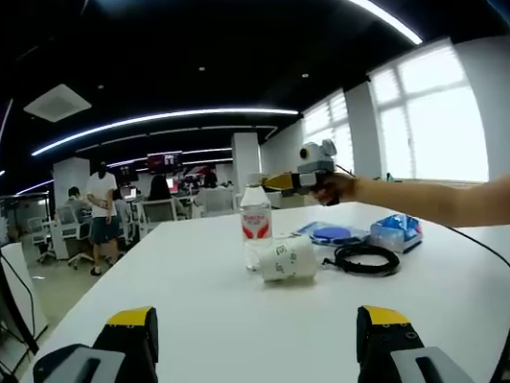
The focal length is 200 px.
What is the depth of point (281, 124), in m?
5.680
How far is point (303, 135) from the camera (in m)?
4.970
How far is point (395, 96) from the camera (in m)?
2.315
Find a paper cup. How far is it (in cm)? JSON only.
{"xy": [289, 258], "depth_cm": 31.1}
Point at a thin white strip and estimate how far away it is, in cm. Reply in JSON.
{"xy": [138, 119], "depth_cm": 361.1}
